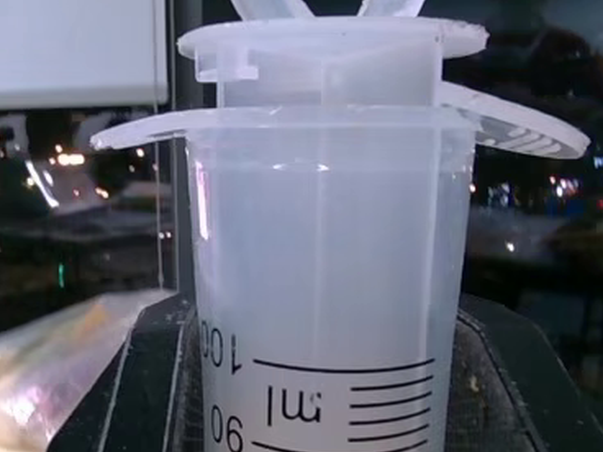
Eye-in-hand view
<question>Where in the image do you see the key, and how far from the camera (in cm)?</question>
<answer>I can't tell, because I don't see any key.</answer>
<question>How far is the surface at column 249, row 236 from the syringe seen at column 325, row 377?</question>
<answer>Around 1.8 centimetres.</answer>
